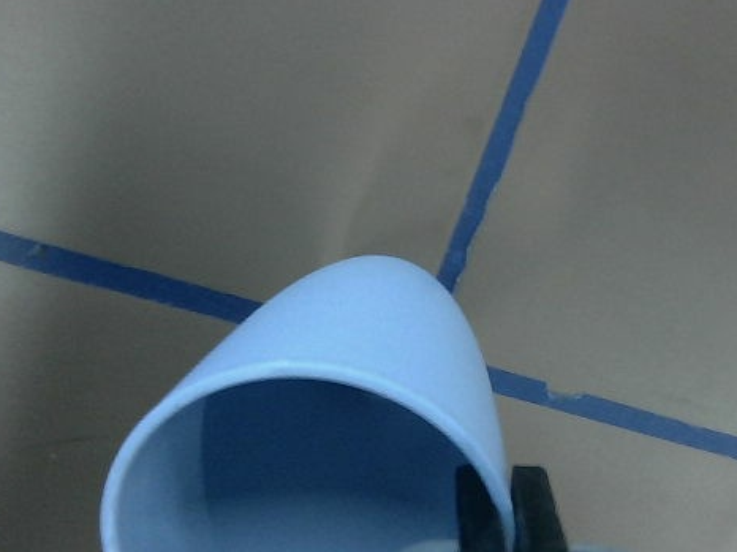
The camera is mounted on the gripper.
the cup lateral displacement from the gripper axis: 0.05 m left.
the cup axial distance ahead of gripper: 0.05 m.
